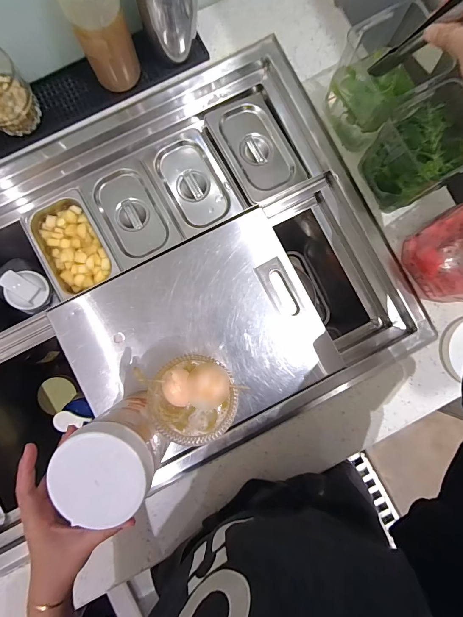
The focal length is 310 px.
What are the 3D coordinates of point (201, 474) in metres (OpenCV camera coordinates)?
(-0.044, 0.239, 0.453)

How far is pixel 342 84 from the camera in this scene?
0.424 m

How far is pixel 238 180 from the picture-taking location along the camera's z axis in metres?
0.504

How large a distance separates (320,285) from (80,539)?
0.570m

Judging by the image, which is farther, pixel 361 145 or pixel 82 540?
pixel 361 145

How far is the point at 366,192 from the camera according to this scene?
1.555 ft

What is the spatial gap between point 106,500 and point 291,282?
1.137 ft

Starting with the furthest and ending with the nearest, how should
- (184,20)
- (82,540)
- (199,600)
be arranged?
1. (184,20)
2. (82,540)
3. (199,600)

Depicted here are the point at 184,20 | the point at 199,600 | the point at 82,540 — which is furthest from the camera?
the point at 184,20

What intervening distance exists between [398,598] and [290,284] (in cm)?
34.9

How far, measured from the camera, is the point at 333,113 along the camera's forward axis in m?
0.480

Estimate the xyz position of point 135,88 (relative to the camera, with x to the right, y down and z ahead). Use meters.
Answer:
(-0.143, -0.330, 0.472)

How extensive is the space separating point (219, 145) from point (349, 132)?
0.200 metres

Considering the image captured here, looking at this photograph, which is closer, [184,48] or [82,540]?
[82,540]

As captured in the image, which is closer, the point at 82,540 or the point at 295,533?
the point at 295,533

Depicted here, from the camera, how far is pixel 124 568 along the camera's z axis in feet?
1.444

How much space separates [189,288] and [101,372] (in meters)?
0.174

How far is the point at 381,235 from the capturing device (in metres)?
0.477

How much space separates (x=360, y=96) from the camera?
0.419 metres

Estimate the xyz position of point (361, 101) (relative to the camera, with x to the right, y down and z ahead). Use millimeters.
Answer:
(174, -277, 420)

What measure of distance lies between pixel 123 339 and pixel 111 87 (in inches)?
14.56

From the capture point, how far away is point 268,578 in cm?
23.9

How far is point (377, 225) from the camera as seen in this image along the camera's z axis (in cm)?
47.7
